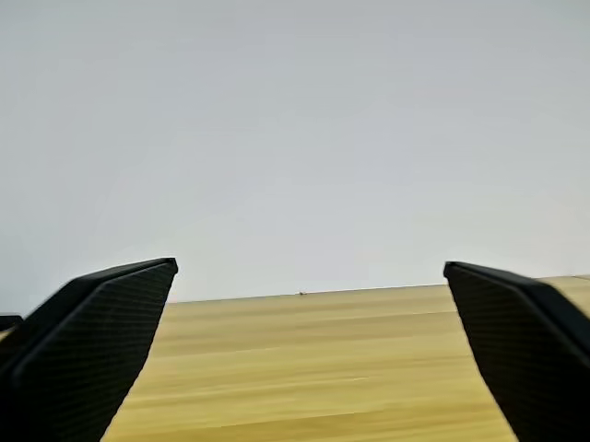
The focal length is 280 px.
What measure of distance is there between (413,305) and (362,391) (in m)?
0.401

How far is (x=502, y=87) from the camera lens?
77.8cm

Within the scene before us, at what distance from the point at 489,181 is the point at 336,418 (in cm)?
81.2

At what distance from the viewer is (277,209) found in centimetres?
80.8

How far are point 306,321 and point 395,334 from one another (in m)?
0.193

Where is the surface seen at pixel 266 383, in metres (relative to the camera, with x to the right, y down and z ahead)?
(-0.047, 0.210, 0.404)

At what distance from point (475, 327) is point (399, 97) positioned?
843mm

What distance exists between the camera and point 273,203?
80.4 centimetres

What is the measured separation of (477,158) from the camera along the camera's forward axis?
81.2cm

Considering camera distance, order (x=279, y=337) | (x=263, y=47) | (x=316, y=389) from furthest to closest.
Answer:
1. (x=263, y=47)
2. (x=279, y=337)
3. (x=316, y=389)

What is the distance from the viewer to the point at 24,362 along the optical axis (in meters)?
0.043

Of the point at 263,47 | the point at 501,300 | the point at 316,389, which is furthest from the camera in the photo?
the point at 263,47

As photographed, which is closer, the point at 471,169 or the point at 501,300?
the point at 501,300

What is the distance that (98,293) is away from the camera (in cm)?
6.0

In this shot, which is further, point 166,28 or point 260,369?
point 166,28

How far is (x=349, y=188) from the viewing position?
31.85 inches

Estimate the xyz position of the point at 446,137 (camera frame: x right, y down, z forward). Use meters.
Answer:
(0.419, -0.289, 0.798)

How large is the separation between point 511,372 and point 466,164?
0.905 meters

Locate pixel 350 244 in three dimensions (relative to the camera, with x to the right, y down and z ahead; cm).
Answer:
(15.4, 1.8, 83.9)

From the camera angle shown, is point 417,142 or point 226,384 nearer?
point 226,384

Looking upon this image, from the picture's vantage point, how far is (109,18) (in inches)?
27.53

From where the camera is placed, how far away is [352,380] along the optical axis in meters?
0.401
